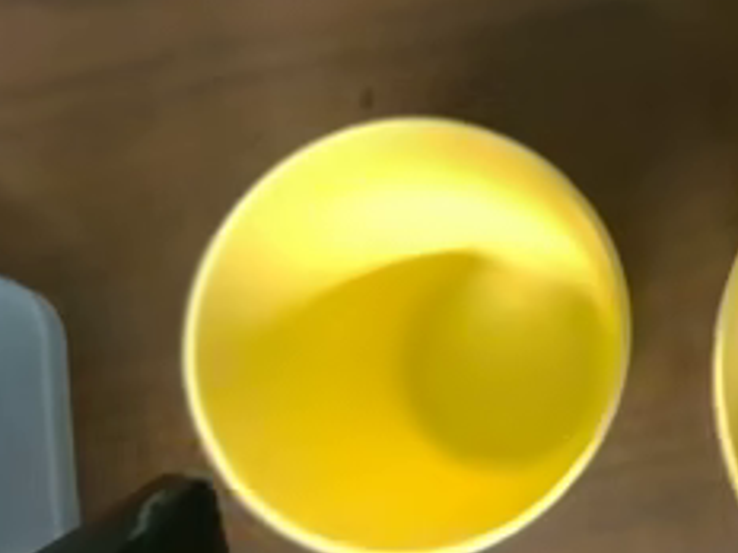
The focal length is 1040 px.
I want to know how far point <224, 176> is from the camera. 11.5 inches.
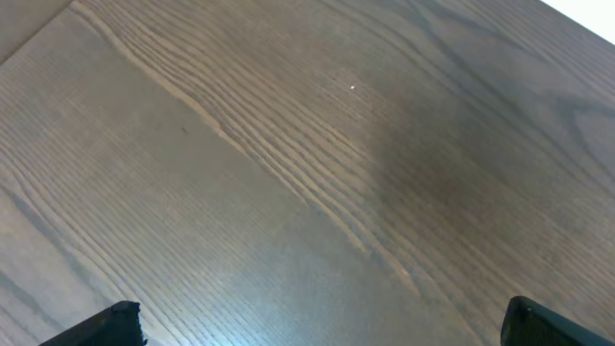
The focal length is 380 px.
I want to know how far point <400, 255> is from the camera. 14.2 inches.
